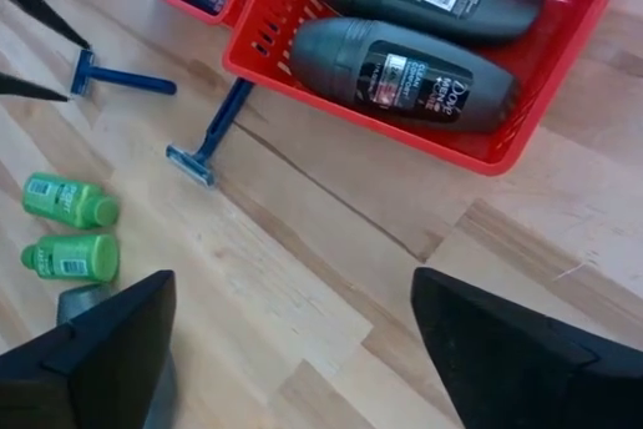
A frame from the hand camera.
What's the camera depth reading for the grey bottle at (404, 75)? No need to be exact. 191 millimetres
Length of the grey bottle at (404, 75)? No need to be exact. 111 millimetres
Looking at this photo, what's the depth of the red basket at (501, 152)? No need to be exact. 161 millimetres
